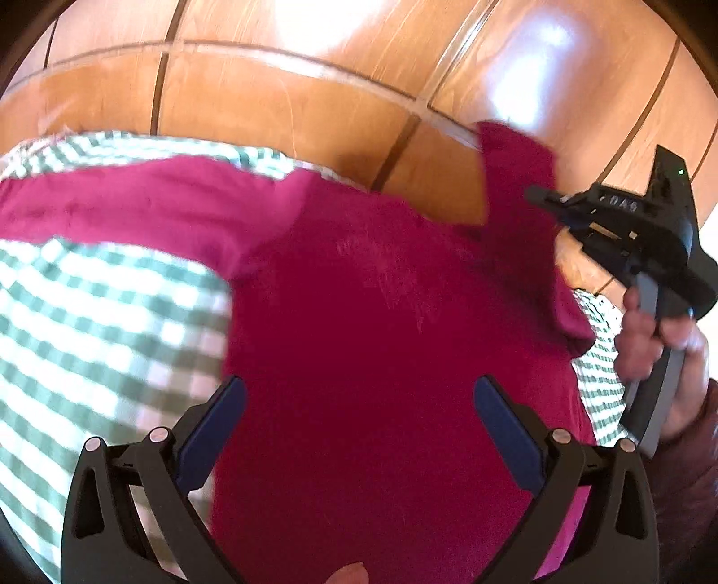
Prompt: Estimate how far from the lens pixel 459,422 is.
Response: 167 millimetres.

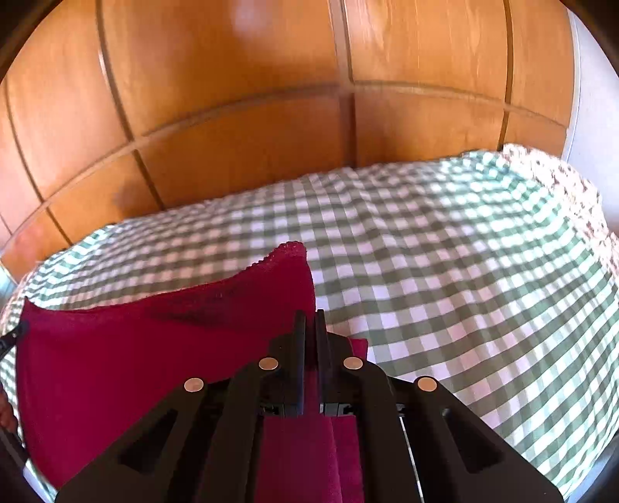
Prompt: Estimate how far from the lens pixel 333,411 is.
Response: 64 millimetres.

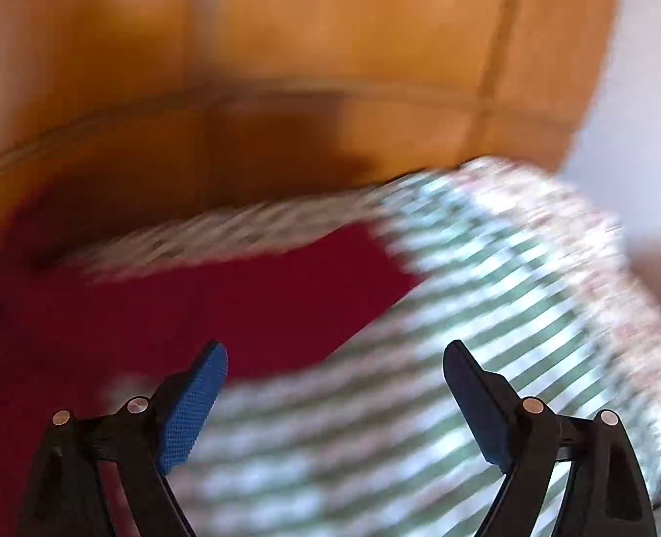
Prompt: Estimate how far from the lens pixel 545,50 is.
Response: 371 millimetres.

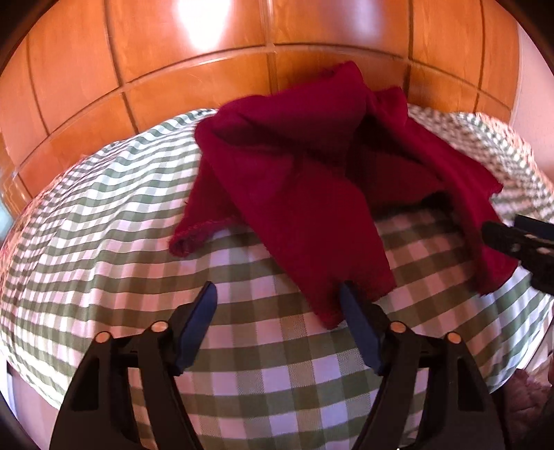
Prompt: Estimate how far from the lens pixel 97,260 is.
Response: 155 millimetres.

